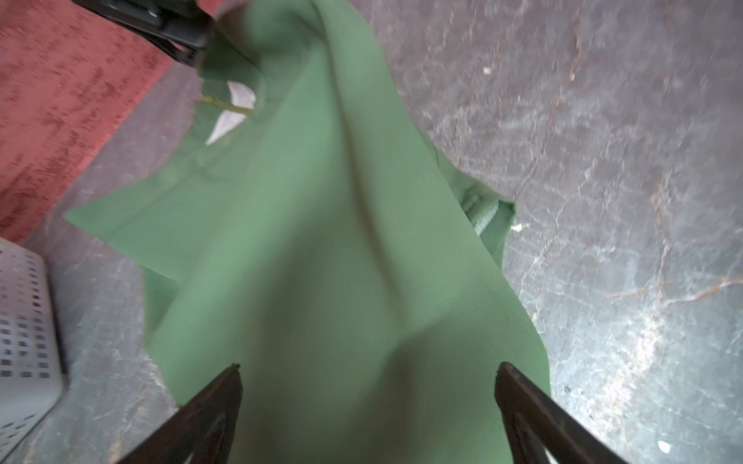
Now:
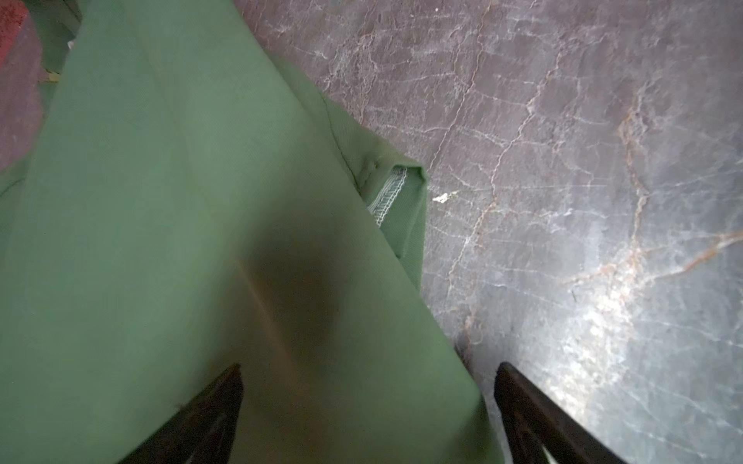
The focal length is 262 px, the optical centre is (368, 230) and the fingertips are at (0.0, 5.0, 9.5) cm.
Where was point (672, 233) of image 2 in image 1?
[688, 272]
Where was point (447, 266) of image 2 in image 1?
[520, 276]
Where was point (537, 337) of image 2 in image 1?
[586, 333]
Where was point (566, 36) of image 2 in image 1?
[615, 131]
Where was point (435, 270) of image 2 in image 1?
[510, 277]
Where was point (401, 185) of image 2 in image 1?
[493, 213]
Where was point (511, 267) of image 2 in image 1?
[568, 282]
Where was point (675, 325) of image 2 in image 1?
[689, 335]
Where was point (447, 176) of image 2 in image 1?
[522, 213]
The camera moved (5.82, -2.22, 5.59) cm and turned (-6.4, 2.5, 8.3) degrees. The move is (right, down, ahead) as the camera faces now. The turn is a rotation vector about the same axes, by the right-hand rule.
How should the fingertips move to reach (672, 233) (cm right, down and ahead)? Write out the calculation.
Match in image 1: (688, 272)
Lens distortion: small, but non-square pixels can throw off triangulation
Depth ≈ 10.5 cm
Right of the camera = (x − centre x) × depth / focal length = (672 − 368) × 10.5 / 262 = 12.2 cm
Down from the camera = (y − centre y) × depth / focal length = (233 − 230) × 10.5 / 262 = 0.1 cm
From the fingertips = (right, down, depth) − fingertips = (12.2, 0.1, 10.5) − (0.0, 5.0, 9.5) = (12.2, -4.9, 1.0) cm
If I closed now, would that point be between the fingertips? no
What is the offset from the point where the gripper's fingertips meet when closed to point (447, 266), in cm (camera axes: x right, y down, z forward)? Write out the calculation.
Match in image 1: (520, 276)
Lens distortion: small
Without the rotation = (520, 276) rotated by (6.4, -2.5, -8.3) degrees = (507, 225)
Parallax in x = 507 − 447 = 60 px
Pixels from centre = 507 − 368 = 139 px
Depth = (focal length × move right − pixels from centre × move ahead) / parallax = (262 × 5.82 − 139 × 5.59) / 60 = (1524.84 − 777.01) / 60 = 747.83 / 60 = 12.5 cm
Right of the camera = (x − centre x) × depth / focal length = (447 − 368) × 12.5 / 262 = 3.8 cm
Down from the camera = (y − centre y) × depth / focal length = (266 − 230) × 12.5 / 262 = 1.7 cm
From the fingertips = (right, down, depth) − fingertips = (3.8, 1.7, 12.5) − (0.0, 5.0, 9.5) = (3.8, -3.3, 3.0) cm
If I closed now, would that point be between the fingertips? no
